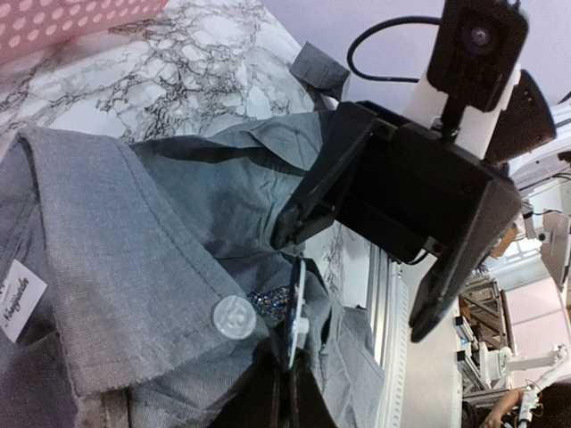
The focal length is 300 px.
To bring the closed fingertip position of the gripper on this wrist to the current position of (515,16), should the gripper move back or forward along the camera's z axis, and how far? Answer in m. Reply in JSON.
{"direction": "back", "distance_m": 0.019}

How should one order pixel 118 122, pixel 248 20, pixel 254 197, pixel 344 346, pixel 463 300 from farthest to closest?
pixel 463 300, pixel 248 20, pixel 344 346, pixel 254 197, pixel 118 122

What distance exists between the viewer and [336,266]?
0.333 m

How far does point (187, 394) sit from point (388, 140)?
0.164 meters

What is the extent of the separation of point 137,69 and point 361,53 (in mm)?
465

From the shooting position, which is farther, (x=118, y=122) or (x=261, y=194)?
(x=261, y=194)

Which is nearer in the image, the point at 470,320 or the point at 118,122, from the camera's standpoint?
the point at 118,122

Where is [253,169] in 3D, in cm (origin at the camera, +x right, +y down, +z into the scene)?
(-2.4, -3.3, 25.0)

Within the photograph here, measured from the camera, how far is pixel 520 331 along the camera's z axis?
2512mm

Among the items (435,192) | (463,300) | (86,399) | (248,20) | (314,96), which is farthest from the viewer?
(463,300)

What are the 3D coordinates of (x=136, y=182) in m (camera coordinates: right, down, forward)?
(-0.086, -0.016, 0.165)

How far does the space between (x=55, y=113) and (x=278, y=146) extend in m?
0.186

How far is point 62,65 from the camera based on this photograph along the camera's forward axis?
164mm

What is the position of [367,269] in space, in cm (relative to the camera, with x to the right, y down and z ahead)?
(11.2, 8.0, 38.9)

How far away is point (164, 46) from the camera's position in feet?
0.819

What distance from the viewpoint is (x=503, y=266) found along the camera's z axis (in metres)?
3.672

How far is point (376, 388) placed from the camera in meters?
0.312

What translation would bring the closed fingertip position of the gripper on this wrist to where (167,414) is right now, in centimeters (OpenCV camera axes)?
(-5.7, 4.8, 2.6)

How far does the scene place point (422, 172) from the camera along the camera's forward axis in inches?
5.44

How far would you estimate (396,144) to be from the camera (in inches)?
5.53

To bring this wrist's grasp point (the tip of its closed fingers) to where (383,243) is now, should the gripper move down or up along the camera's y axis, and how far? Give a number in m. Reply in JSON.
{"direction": "up", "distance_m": 0.033}

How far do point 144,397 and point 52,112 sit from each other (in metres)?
0.178

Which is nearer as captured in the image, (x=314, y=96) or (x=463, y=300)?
(x=314, y=96)

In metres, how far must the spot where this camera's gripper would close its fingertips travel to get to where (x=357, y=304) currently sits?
0.269

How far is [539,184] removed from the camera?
587 millimetres

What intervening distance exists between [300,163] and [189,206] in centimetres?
12.5

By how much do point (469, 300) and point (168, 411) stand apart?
3.900m
